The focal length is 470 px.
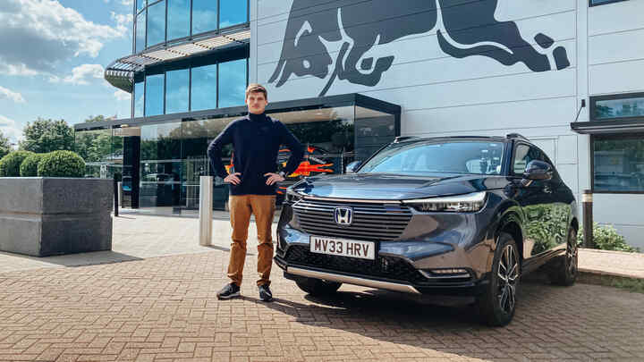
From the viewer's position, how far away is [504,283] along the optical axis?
392 cm

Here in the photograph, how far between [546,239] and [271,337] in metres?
3.16

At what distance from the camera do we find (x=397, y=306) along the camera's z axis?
4562mm

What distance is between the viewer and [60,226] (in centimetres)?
643

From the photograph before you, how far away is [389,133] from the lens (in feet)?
44.4

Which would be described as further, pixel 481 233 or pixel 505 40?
pixel 505 40

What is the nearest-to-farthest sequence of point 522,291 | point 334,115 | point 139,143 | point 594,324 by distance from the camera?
point 594,324 < point 522,291 < point 334,115 < point 139,143

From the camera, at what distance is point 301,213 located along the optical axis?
161 inches

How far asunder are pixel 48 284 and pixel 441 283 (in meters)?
3.96

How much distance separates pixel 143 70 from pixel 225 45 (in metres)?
5.65

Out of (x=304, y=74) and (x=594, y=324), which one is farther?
(x=304, y=74)

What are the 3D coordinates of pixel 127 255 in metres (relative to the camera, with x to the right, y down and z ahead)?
(-2.84, 1.08, 6.85)

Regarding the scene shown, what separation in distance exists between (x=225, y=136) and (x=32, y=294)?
2.35 metres

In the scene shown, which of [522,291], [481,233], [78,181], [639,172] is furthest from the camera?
[639,172]

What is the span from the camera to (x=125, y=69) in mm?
22891

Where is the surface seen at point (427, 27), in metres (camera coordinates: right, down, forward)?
(3.04, -4.46, 13.59)

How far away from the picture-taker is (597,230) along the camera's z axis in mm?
9766

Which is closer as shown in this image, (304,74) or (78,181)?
(78,181)

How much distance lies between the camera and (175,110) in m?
20.4

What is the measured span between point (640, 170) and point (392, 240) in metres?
9.57

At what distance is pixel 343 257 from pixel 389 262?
39 cm

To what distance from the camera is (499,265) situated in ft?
12.4

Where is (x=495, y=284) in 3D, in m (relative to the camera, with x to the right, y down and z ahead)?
(1.37, 0.81, 3.68)
